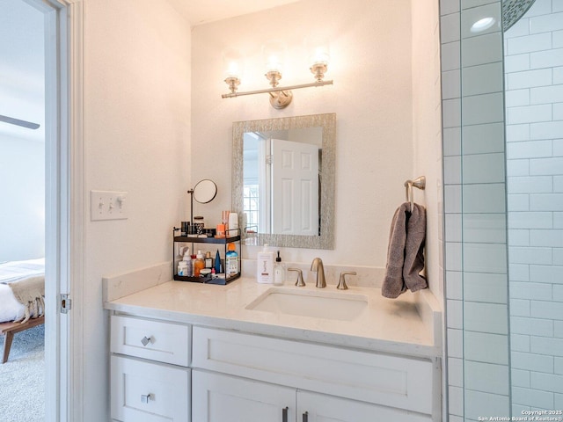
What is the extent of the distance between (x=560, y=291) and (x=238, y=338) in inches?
38.0

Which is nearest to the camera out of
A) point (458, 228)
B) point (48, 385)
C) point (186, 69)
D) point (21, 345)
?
point (458, 228)

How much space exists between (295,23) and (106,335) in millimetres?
1712

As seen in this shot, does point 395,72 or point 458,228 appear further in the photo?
point 395,72

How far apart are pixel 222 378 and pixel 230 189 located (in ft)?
3.07

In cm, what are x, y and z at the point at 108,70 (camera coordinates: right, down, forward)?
(-71, -57, 116)

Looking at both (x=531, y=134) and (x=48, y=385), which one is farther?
(x=48, y=385)

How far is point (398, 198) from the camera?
4.33 feet

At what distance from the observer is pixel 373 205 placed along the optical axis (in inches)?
53.3

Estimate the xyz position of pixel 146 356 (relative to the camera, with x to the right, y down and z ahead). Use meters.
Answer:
(-0.51, 0.55, 1.07)

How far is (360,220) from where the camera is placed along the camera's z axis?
4.52 ft

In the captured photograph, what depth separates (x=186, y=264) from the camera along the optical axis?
1.51m

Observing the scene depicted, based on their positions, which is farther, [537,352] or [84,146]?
[84,146]

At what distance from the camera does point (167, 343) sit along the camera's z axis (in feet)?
3.43

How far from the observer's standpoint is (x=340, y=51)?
1.41 meters

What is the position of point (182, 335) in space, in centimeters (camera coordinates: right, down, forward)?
(-36, 45, 103)

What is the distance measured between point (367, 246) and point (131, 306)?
1.05m

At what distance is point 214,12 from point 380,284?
65.9 inches

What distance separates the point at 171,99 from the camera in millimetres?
1526

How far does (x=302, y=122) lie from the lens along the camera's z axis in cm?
146

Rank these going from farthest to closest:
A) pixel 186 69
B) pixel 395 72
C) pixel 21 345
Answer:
pixel 21 345, pixel 186 69, pixel 395 72

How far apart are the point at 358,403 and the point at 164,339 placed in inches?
27.5

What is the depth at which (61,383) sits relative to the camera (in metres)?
1.02
